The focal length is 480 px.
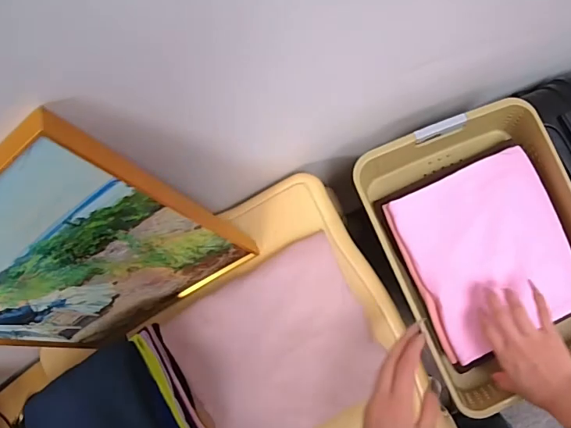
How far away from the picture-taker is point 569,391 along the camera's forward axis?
0.401m

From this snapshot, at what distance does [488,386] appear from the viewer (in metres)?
0.577

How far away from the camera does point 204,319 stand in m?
0.655

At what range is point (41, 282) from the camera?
0.460 metres

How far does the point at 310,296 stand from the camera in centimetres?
60.8

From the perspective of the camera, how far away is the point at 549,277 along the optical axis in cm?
55.0

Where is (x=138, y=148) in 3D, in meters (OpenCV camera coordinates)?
(-0.147, -0.069, 0.458)

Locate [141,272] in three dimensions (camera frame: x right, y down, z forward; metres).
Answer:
(-0.173, 0.060, 0.553)

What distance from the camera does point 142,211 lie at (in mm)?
436

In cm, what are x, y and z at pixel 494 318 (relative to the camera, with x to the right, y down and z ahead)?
(23.5, 11.6, 49.6)

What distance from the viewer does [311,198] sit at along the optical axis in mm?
649

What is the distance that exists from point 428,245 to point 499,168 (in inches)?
5.60

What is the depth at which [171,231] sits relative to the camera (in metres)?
0.501

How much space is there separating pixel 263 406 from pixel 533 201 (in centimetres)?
45.3
